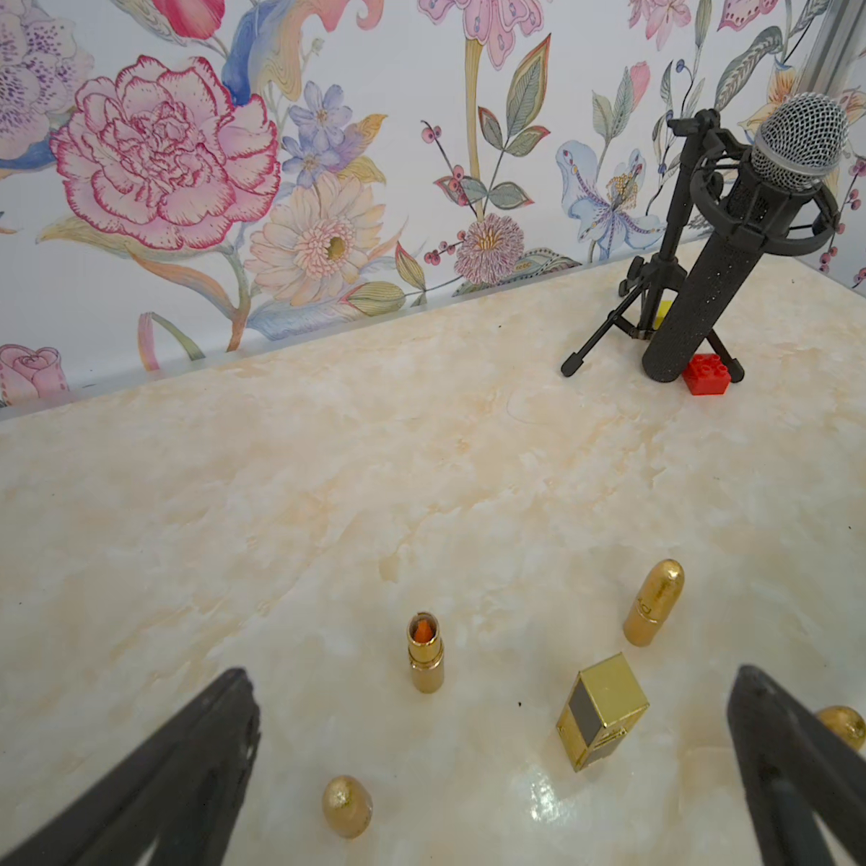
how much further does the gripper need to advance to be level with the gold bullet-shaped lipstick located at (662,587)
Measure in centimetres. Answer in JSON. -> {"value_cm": 13.1}
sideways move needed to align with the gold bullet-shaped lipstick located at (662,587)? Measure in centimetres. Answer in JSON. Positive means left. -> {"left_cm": -8.9}
